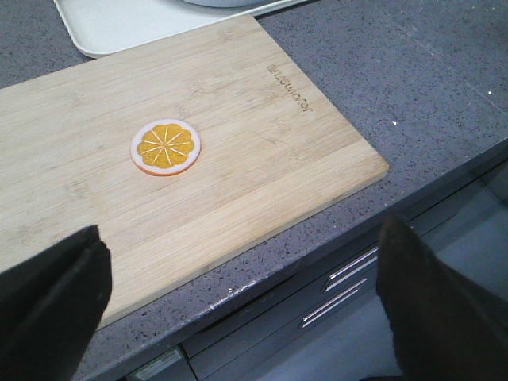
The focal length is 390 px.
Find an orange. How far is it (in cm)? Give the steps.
Location: (167, 146)
Opposite edges: (131, 147), (200, 147)
Apparent size = 200 - 131 = 69 px
True size: about 5.7 cm
Depth = focal length * true size / apparent size = 390 * 5.7 / 69 = 32.2 cm
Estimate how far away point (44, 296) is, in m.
0.077
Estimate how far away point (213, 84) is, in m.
0.374
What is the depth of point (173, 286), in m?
0.270
